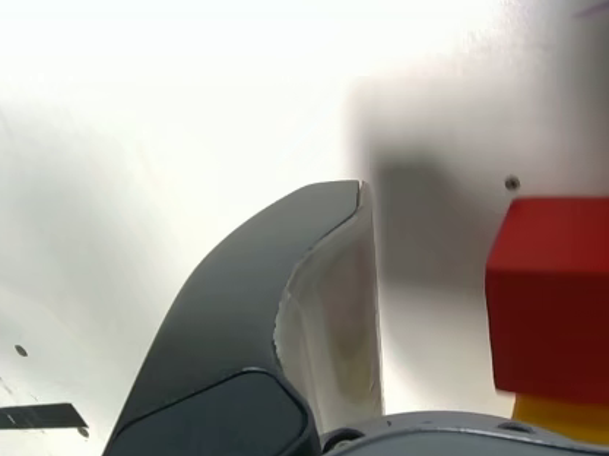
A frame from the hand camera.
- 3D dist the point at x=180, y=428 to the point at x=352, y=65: 12.5 cm.
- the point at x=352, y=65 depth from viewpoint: 16.8 cm.
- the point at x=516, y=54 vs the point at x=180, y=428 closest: The point at x=180, y=428.
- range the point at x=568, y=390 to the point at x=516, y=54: 8.7 cm.
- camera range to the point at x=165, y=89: 20.5 cm.
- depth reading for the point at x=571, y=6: 13.3 cm.
